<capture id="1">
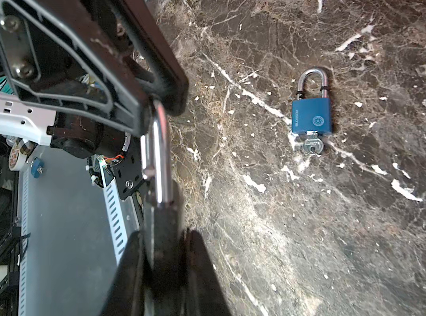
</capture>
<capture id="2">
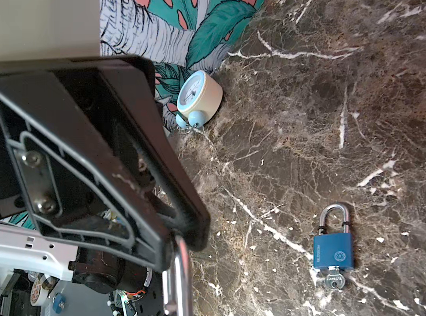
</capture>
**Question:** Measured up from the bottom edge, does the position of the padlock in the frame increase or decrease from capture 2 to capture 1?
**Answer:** increase

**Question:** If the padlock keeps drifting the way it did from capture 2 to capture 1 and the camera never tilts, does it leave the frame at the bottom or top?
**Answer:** top

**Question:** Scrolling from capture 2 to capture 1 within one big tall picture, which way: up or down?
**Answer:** down

